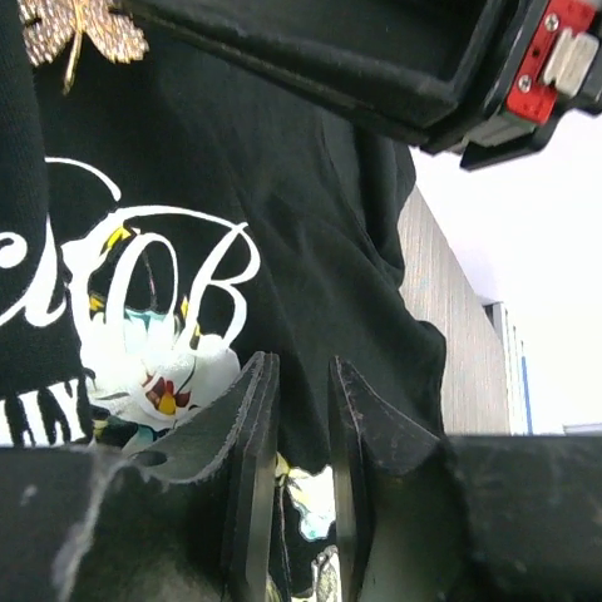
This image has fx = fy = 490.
how far do I still have to push forward to be even with the black T-shirt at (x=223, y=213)
Options: 2 cm | 4 cm
4 cm
Is the gripper to the left of the black T-shirt in the image?
Options: Yes | No
No
Measure the sideways offset of the small gold leaf-shaped brooch from the jaws.
Options: 6 cm to the right | 6 cm to the left
6 cm to the left
